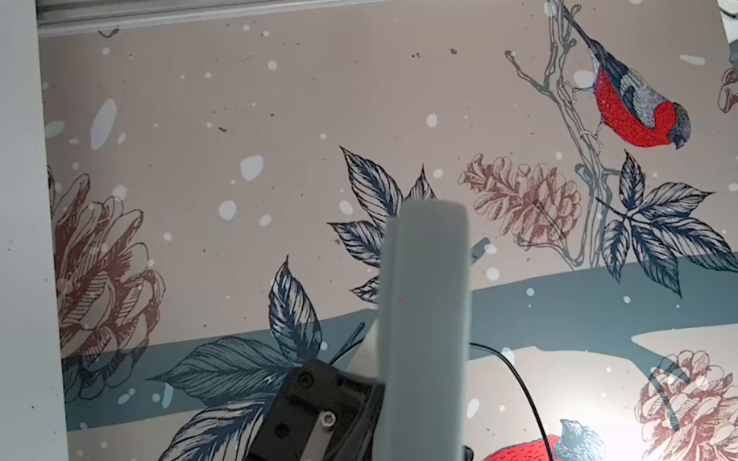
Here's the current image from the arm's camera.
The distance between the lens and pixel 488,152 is 73.5 cm.
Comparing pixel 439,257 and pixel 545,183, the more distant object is pixel 545,183.
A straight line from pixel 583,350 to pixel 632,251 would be 14.3 cm long.
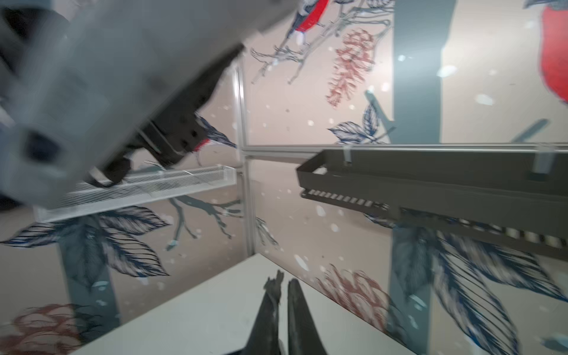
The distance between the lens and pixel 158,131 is 14.8 cm.
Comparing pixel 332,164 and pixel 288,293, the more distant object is pixel 332,164.
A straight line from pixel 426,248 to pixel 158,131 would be 51.1 cm long.
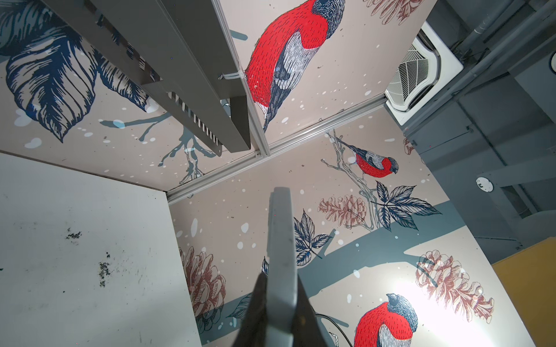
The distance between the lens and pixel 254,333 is 6.1 cm.
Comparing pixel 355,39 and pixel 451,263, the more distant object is pixel 451,263.
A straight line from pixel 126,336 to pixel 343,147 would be 80.0 cm long.
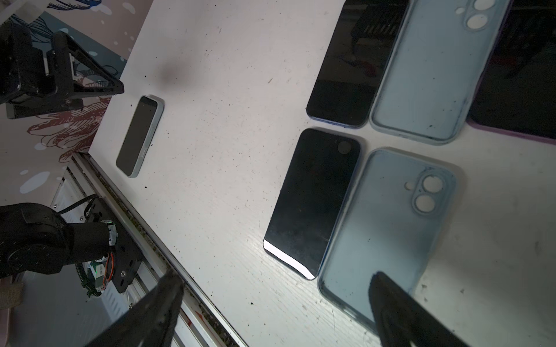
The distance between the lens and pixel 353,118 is 21.0 cm.
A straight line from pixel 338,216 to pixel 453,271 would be 9.8 cm long.
